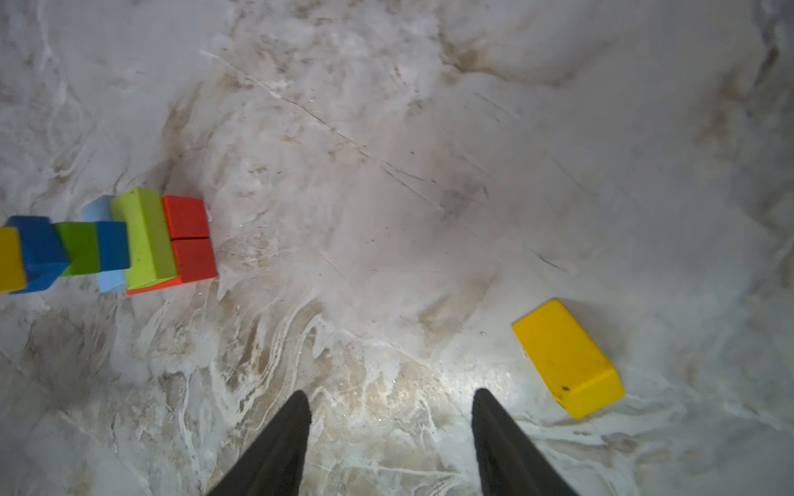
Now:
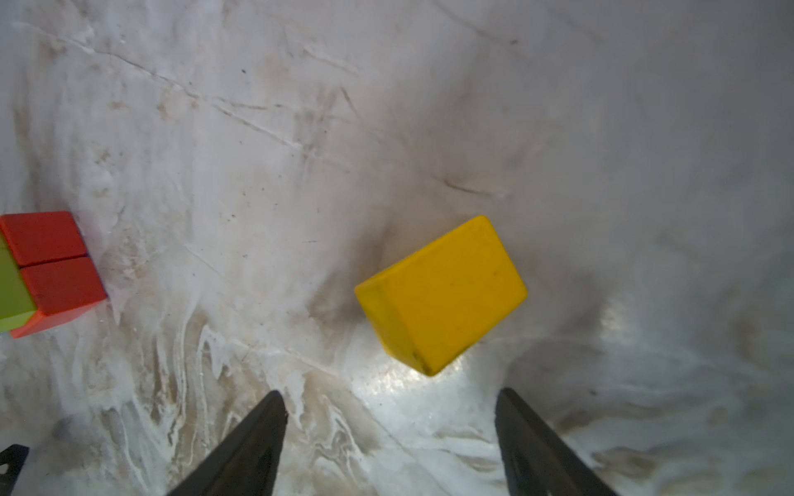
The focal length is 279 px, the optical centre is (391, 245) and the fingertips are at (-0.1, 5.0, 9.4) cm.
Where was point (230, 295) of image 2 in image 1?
[350, 295]
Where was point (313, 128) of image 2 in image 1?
[456, 202]
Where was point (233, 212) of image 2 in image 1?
[373, 238]
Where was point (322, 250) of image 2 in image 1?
[441, 279]
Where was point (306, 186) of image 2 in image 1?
[440, 235]
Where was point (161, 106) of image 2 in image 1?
[332, 152]
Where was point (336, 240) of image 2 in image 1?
[455, 275]
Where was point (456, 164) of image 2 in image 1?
[549, 248]
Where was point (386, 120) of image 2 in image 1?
[509, 212]
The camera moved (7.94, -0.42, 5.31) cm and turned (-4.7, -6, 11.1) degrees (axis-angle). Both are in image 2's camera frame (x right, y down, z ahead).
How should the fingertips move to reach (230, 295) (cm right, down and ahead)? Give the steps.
Match in image 1: (350, 295)
Lens distortion: small
Corrected for the turn = (350, 295) rotated by (4.7, 6, -11.1) degrees = (388, 275)
Shift in x = 388 - 230 = 158 px
Pixels from centre = 388 - 391 = -3 px
Depth = (focal length × move right - pixels from centre × move ahead) / shift = (279 × 7.94 - (-3) × 5.31) / 158 = (2215.26 - (-15.93)) / 158 = 2231.19 / 158 = 14.1 cm
Right of the camera = (x - centre x) × depth / focal length = (230 - 391) × 14.1 / 279 = -8.1 cm
Down from the camera = (y - centre y) × depth / focal length = (295 - 245) × 14.1 / 279 = 2.5 cm
Offset = (right, down, depth) - fingertips = (-8.1, 2.5, 14.1) - (-0.1, 5.0, 9.4) = (-8.0, -2.5, 4.7) cm
Would closing now pinch that exact spot? no
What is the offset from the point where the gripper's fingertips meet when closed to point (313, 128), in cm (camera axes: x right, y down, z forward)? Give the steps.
Match in image 1: (456, 202)
Lens distortion: small
Corrected for the turn = (456, 202) rotated by (4.7, 6, -11.1) degrees = (477, 161)
Shift in x = 477 - 313 = 164 px
Pixels from centre = 477 - 391 = 86 px
Depth = (focal length × move right - pixels from centre × move ahead) / shift = (279 × 7.94 - 86 × 5.31) / 164 = (2215.26 - 456.66) / 164 = 1758.6 / 164 = 10.7 cm
Right of the camera ≈ -3.0 cm
Down from the camera ≈ -4.2 cm
Offset = (right, down, depth) - fingertips = (-3.0, -4.2, 10.7) - (-0.1, 5.0, 9.4) = (-2.9, -9.2, 1.3) cm
Would closing now pinch that exact spot? no
